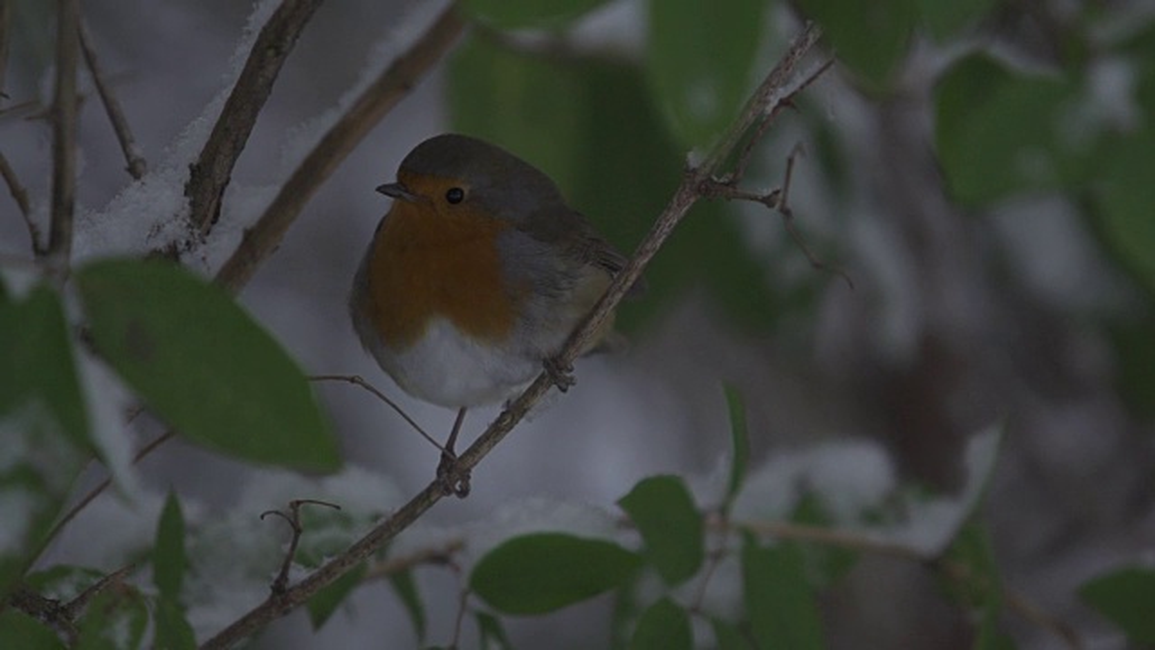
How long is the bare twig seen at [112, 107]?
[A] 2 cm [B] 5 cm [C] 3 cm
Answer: B
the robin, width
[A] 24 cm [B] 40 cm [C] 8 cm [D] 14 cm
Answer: C
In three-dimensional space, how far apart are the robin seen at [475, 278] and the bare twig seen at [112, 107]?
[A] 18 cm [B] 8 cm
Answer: A
